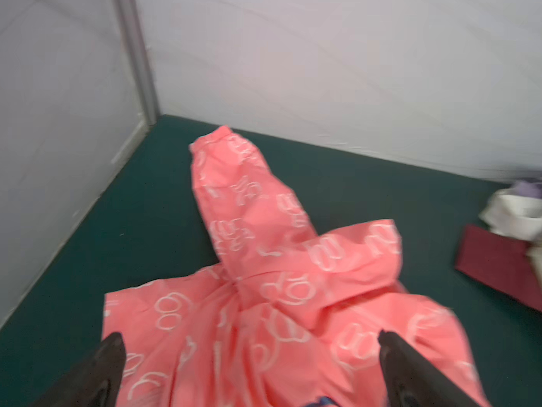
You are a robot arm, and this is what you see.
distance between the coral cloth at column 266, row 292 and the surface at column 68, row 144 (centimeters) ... 32.3
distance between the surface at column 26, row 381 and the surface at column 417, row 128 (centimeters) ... 59.4
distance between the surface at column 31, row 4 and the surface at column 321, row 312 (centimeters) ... 41.2
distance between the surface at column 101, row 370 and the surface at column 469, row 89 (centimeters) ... 50.2
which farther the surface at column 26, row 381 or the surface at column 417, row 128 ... surface at column 417, row 128
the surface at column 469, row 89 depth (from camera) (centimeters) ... 39.4
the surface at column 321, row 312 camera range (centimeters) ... 23.9
